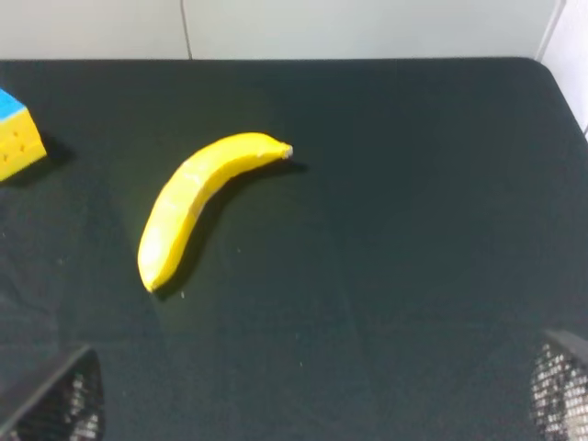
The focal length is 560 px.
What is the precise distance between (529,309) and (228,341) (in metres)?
0.239

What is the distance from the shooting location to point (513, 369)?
41.4 centimetres

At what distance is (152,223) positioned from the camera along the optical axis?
45.5 centimetres

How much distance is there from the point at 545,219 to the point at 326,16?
1.023ft

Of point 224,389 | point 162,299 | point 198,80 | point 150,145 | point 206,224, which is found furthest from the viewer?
point 198,80

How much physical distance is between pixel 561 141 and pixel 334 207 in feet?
0.835

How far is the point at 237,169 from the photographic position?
51.1 cm

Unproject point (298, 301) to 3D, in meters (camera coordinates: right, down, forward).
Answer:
(0.002, 0.064, 0.445)

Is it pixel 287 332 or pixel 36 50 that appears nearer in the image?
pixel 287 332

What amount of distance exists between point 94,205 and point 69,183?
3.8 cm

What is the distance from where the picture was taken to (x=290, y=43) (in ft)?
2.095

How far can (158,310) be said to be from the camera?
43.6 cm

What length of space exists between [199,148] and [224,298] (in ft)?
0.574

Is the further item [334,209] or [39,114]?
[39,114]

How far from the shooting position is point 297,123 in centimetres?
58.1

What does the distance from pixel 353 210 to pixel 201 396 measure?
21.0 cm

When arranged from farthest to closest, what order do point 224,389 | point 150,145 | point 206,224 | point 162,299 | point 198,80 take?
1. point 198,80
2. point 150,145
3. point 206,224
4. point 162,299
5. point 224,389

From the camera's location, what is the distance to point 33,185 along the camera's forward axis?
0.514 meters

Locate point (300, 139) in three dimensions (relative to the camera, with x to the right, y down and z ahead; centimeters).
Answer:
(0.5, -8.3, 56.6)

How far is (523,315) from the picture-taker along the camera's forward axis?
444 millimetres

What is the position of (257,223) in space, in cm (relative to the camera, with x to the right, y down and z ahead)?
(-3.4, 0.2, 49.4)

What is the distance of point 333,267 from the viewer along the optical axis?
18.37 inches

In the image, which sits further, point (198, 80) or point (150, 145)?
point (198, 80)
